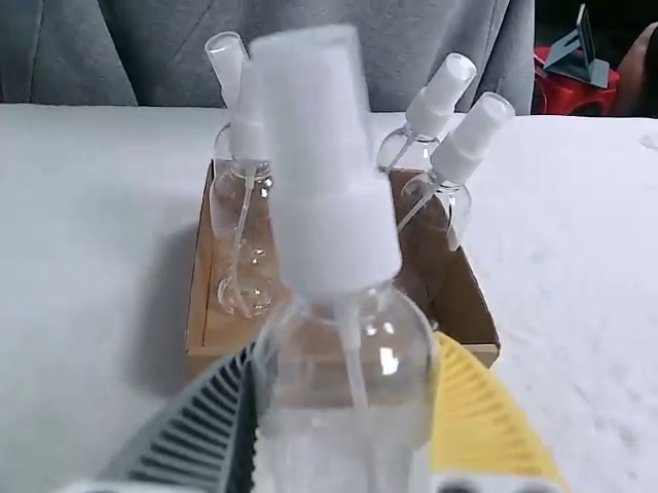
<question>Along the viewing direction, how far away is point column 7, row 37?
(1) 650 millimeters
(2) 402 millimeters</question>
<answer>2</answer>
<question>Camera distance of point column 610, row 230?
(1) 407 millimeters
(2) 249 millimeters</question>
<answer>1</answer>
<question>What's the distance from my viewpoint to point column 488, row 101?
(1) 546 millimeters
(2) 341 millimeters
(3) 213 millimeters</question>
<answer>3</answer>
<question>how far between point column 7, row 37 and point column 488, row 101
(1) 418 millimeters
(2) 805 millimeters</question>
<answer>1</answer>
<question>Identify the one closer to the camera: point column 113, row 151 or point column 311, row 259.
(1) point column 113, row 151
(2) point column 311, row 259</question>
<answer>2</answer>
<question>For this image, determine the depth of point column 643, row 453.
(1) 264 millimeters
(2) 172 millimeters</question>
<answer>1</answer>
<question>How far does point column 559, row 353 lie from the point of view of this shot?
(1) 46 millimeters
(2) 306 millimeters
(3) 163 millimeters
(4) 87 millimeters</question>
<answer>2</answer>
